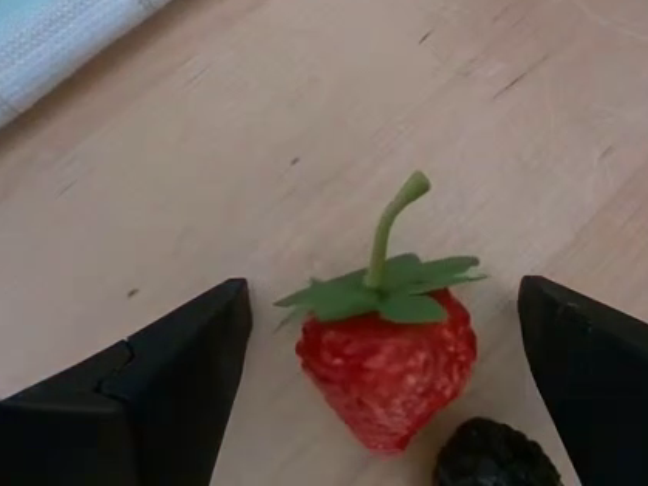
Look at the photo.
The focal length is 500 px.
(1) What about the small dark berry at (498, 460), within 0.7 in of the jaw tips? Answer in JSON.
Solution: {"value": false}
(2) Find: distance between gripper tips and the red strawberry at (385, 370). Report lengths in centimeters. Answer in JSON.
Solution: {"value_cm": 2.7}
